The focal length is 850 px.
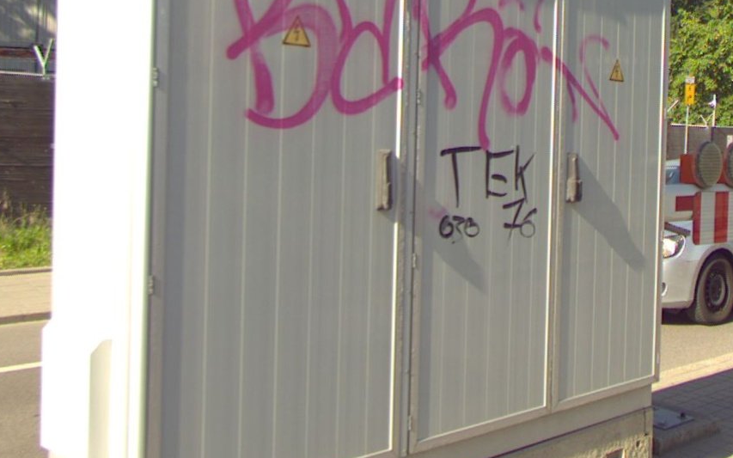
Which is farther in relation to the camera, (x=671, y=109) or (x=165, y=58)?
(x=671, y=109)

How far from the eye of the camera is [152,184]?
6.50 feet

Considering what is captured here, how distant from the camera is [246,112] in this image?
7.06ft

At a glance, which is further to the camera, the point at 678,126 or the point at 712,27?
the point at 712,27

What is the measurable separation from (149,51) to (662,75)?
2.04 m

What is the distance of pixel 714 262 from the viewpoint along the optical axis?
7.29m

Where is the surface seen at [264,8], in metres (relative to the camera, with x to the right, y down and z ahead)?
(-0.26, -0.54, 2.13)

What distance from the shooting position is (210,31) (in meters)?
2.06

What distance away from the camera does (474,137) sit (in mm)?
2636

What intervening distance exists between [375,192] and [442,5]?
0.59m

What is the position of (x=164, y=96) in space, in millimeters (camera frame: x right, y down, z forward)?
(-456, -288, 1937)

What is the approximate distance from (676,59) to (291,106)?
174 centimetres

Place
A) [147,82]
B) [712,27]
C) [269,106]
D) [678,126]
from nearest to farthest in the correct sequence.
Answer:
[147,82] < [269,106] < [678,126] < [712,27]

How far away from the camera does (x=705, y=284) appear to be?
23.7ft

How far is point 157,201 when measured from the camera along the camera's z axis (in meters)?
2.00

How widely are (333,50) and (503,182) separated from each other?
0.75 m

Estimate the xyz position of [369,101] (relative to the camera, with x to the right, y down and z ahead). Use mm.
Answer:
(8, -346, 2400)

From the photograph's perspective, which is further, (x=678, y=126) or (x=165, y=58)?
(x=678, y=126)

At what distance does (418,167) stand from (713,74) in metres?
32.2

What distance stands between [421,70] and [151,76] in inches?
33.7

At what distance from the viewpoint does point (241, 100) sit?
2143 mm

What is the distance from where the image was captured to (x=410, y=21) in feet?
8.04

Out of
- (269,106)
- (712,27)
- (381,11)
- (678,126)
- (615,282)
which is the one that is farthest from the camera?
(712,27)
